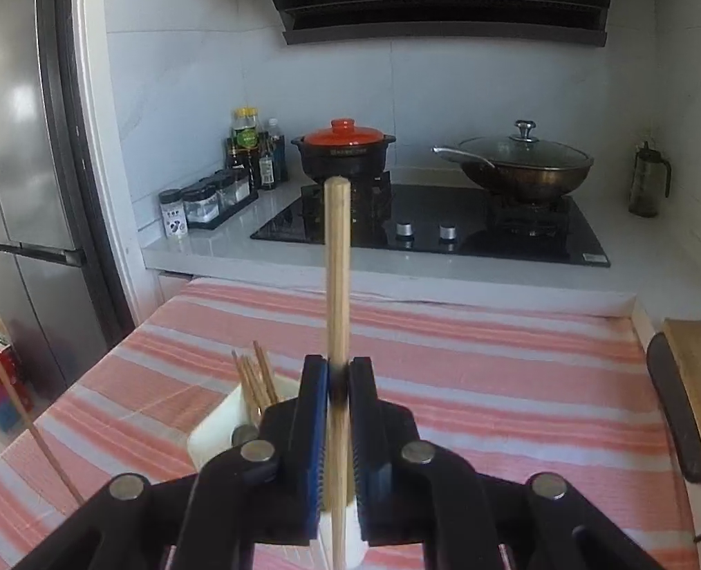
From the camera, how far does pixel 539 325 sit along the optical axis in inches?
25.85

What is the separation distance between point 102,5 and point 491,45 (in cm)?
97.2

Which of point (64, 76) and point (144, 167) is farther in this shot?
point (144, 167)

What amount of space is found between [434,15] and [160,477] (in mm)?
1114

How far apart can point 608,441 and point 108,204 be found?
0.976 meters

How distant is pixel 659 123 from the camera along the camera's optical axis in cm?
87.0

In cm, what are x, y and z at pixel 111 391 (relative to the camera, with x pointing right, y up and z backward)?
(-36.0, -16.9, -55.9)

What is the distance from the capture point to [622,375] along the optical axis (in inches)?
20.78

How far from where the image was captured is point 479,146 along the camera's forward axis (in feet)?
2.793

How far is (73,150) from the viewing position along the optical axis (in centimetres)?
73.3

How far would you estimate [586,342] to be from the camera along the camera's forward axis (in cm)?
60.7

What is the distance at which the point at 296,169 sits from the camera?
1.308 meters

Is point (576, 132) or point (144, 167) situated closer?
point (144, 167)

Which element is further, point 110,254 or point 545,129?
point 545,129

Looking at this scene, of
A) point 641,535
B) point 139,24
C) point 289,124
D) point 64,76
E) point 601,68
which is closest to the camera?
point 641,535

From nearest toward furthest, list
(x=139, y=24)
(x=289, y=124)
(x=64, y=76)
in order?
1. (x=64, y=76)
2. (x=139, y=24)
3. (x=289, y=124)

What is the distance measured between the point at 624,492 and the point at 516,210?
630 millimetres

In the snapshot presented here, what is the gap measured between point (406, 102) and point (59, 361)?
144.4 cm

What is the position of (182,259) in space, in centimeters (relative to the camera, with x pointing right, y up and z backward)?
(-36.7, 5.3, -87.7)

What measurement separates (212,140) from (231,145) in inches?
2.53

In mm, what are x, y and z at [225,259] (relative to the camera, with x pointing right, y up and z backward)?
(-251, 49, -832)

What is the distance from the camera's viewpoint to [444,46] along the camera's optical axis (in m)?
1.014

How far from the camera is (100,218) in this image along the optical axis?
0.807 m
